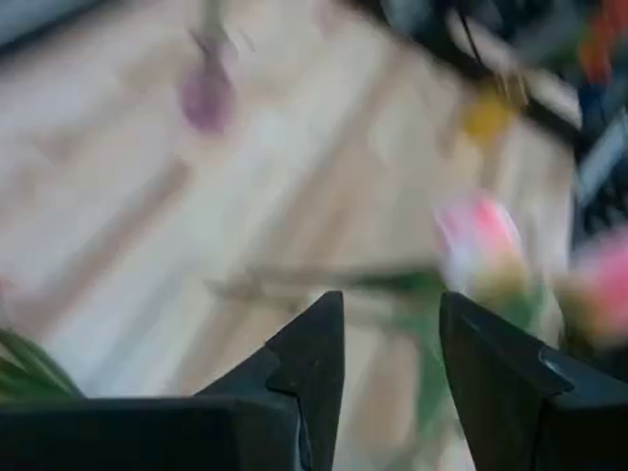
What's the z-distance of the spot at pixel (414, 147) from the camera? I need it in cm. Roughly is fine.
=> approximately 62 cm
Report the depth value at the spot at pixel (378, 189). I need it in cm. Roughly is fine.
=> approximately 56 cm
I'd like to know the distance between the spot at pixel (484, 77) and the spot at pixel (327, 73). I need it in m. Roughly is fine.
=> approximately 0.31 m
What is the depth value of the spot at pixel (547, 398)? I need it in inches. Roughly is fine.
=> approximately 2 in
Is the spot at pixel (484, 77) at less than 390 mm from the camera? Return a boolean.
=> false
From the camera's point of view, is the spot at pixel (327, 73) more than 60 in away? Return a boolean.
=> false
